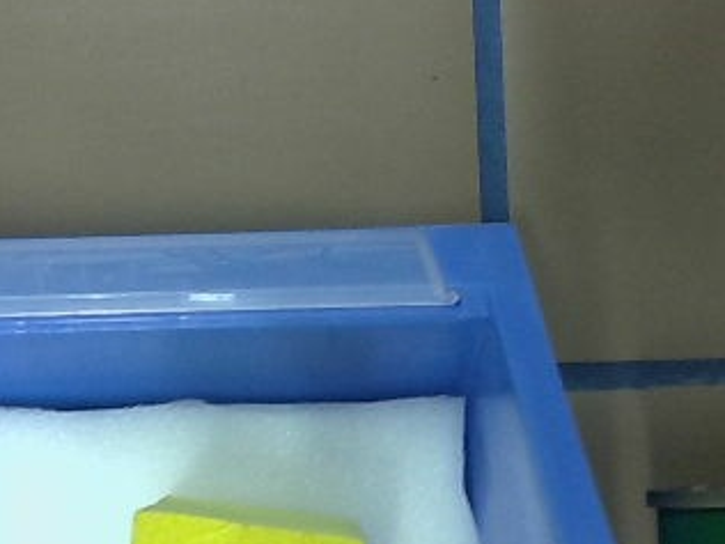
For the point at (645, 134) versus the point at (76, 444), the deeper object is the point at (645, 134).
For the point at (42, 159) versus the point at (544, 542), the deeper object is the point at (42, 159).
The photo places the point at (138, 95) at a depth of 38 cm.
